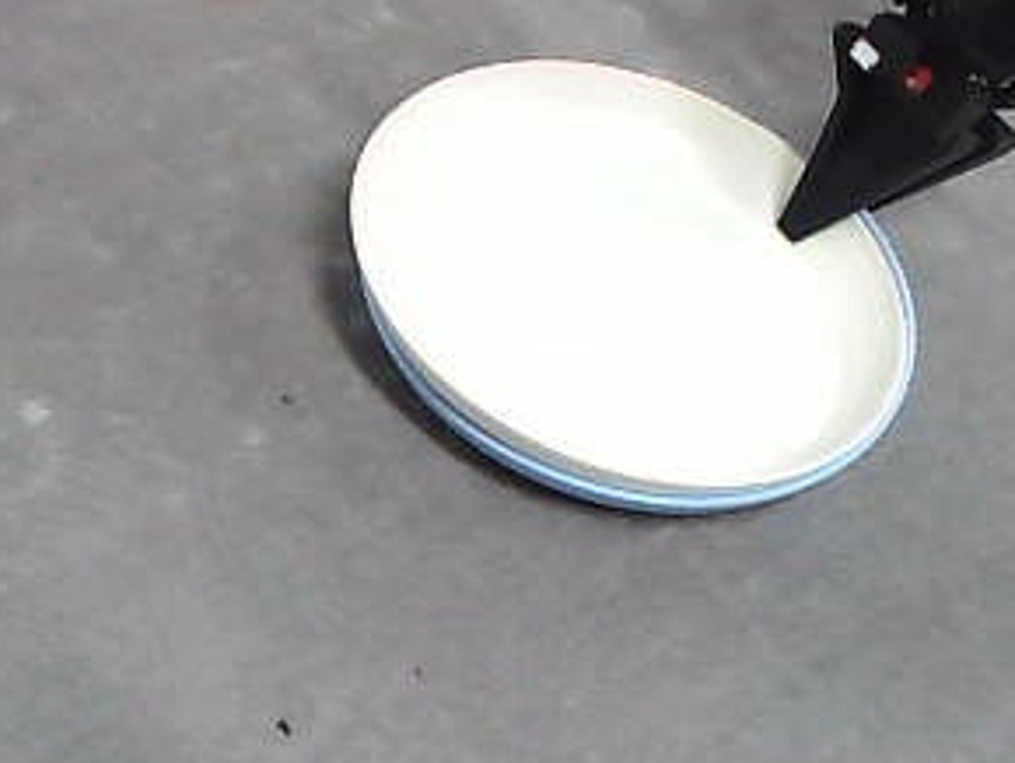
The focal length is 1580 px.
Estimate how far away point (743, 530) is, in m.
0.525
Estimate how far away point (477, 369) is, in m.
0.530
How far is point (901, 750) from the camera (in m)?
0.481
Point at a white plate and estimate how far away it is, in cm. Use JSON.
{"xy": [579, 271], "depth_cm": 57.1}
